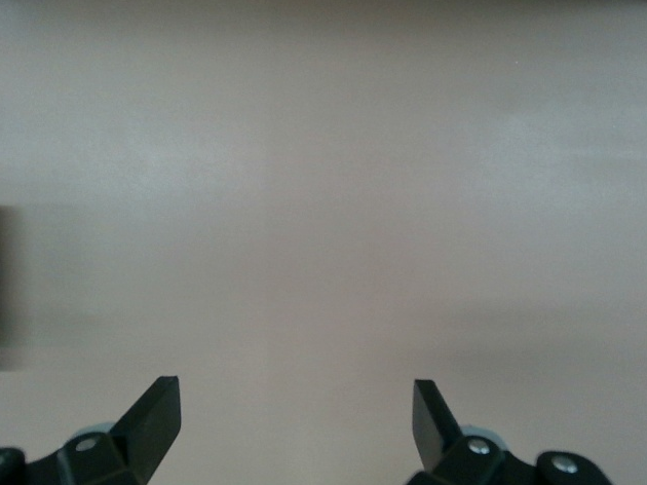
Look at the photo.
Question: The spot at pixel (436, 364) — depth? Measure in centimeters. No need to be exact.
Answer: 58 cm

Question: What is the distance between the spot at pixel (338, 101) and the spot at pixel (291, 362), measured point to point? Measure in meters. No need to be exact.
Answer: 0.39 m

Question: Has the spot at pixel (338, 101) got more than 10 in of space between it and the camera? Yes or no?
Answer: Yes

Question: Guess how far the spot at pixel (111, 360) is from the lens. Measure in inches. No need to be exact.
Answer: 23 in

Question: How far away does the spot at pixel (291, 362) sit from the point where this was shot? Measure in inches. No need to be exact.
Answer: 23 in

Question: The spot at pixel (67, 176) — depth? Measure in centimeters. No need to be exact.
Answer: 59 cm

